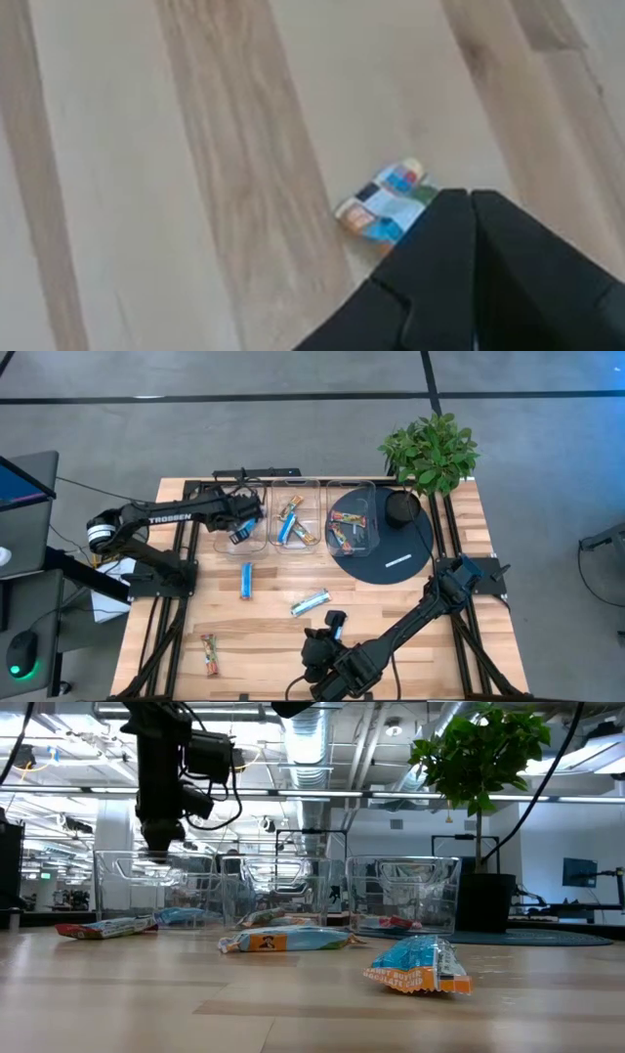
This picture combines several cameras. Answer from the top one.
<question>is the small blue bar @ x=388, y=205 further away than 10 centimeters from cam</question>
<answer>yes</answer>
